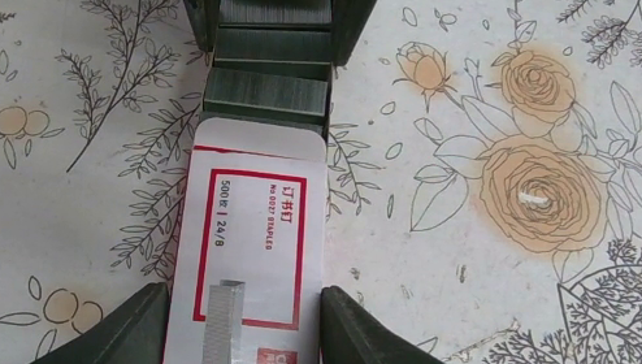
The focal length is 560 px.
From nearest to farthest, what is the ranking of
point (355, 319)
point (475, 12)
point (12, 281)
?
point (355, 319) < point (12, 281) < point (475, 12)

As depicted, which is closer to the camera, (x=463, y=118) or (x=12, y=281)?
(x=12, y=281)

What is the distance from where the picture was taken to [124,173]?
160mm

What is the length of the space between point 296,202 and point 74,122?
0.073 meters

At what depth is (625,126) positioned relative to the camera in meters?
0.200

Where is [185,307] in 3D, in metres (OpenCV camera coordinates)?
(-0.034, 0.032, 0.137)

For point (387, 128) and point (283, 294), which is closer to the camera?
point (283, 294)

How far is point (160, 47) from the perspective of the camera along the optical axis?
18.2 cm

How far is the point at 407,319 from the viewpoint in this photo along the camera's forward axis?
15.7 centimetres

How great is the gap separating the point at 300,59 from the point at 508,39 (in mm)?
79

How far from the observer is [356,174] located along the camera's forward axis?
17.4cm

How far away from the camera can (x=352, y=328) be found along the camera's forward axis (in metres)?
0.109

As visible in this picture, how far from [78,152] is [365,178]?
3.42 inches

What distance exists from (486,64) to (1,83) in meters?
0.159

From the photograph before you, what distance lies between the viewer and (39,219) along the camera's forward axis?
15.0cm

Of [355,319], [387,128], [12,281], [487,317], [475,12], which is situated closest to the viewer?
[355,319]

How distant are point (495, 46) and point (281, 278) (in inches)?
4.64

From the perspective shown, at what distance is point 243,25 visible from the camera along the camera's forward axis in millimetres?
179

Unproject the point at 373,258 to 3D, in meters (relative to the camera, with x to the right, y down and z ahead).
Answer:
(0.015, 0.022, 0.163)

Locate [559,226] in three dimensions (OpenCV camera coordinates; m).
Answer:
(0.072, 0.014, 0.179)

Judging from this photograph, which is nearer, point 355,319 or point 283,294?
point 355,319

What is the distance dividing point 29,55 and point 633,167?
0.198 metres

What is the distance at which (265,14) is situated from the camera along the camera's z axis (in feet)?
0.598
